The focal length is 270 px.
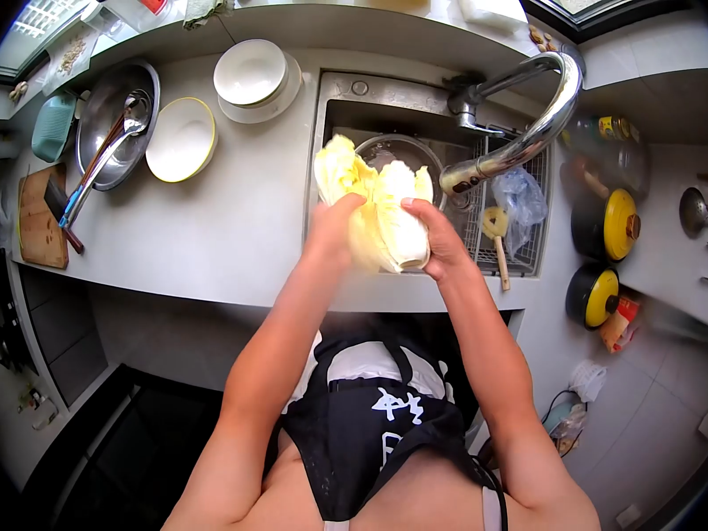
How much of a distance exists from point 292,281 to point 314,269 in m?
0.032

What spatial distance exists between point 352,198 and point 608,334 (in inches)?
39.89

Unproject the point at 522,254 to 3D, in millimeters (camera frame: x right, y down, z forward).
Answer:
(499, -29, 697)

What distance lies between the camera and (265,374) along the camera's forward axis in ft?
0.988

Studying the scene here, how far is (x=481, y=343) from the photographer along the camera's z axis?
12.59 inches

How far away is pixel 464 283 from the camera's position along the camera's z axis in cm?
34.2

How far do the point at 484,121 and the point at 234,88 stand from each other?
1.843 ft

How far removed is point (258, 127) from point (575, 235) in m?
0.897

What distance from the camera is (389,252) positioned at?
383 millimetres

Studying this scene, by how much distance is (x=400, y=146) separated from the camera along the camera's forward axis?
2.374 feet

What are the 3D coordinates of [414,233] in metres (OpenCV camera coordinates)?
(0.081, -0.043, 0.354)

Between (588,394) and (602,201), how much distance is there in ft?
2.711

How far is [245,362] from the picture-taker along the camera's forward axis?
1.017 feet

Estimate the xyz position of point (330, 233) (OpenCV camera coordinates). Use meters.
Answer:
(-0.030, -0.040, 0.342)

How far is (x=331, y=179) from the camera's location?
36.6 centimetres

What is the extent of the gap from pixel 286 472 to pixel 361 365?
0.818 ft

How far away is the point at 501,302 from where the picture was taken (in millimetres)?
664

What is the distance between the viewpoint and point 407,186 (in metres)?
0.363
